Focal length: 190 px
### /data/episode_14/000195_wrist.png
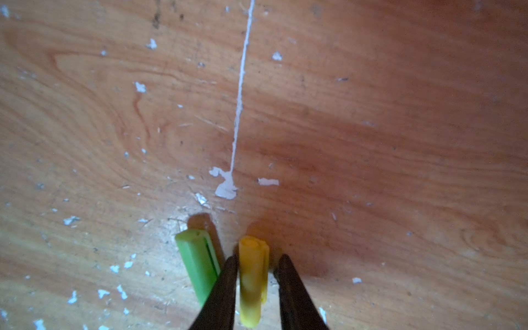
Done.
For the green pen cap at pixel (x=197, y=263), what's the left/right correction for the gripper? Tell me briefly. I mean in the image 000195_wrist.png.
Close to 0.028 m left.
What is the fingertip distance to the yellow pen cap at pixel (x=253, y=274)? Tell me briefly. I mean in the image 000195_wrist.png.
Roughly 0.007 m.
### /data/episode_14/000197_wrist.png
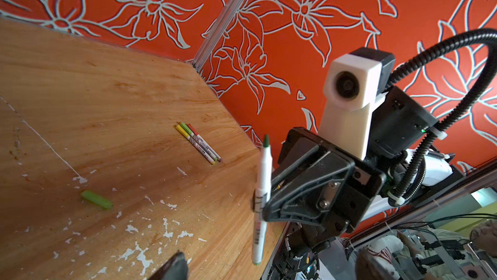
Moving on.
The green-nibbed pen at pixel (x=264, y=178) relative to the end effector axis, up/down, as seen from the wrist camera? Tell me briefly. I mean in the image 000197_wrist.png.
That's 0.017 m up, gripper frame.
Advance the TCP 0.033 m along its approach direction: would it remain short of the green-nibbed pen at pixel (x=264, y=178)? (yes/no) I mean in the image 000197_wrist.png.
Yes.
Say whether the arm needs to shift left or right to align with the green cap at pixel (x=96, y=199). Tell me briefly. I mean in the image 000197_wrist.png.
Left.
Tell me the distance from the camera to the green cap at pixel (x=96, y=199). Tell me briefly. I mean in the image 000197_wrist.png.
Around 0.294 m.
